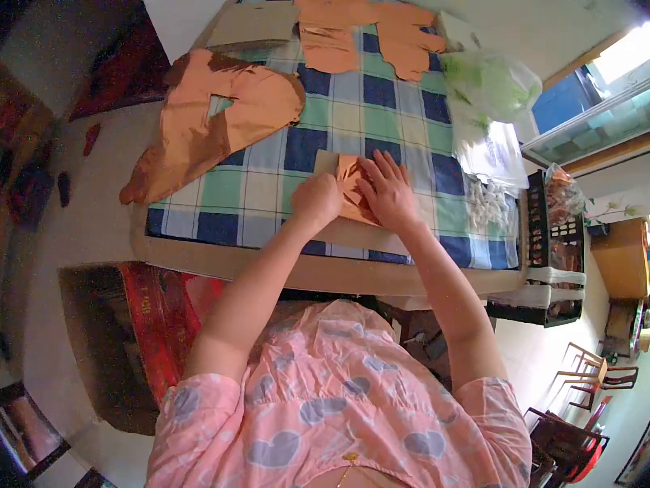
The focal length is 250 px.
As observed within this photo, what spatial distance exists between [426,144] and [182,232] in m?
0.505

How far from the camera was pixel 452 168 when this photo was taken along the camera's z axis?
0.468 meters

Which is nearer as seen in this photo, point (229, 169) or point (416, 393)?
point (416, 393)

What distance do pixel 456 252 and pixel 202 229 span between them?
0.476 meters

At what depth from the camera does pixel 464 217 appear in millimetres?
448

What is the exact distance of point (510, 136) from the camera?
0.504 m

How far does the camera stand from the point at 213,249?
0.327 m

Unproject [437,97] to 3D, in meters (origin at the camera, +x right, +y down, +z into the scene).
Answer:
(0.273, -0.358, 0.488)

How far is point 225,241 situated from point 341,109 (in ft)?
1.107

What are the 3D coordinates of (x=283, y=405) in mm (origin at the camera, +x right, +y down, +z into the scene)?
(-44, 166, 217)

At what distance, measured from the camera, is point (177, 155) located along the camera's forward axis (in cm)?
39.1

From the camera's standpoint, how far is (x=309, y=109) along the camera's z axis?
1.437 ft

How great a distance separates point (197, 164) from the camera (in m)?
0.396

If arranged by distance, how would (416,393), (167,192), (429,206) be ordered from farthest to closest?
(429,206) > (167,192) > (416,393)

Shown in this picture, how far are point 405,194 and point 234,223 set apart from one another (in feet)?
0.962

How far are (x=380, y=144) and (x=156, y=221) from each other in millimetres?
444

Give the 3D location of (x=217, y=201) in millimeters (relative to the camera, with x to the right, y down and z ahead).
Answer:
(-184, -72, 396)

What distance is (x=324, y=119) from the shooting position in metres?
0.441

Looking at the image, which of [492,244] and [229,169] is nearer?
[229,169]

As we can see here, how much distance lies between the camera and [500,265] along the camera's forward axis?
472mm

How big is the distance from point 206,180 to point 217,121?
126mm

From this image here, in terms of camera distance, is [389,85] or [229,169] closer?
[229,169]

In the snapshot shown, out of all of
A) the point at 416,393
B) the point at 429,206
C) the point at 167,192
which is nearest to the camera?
the point at 416,393
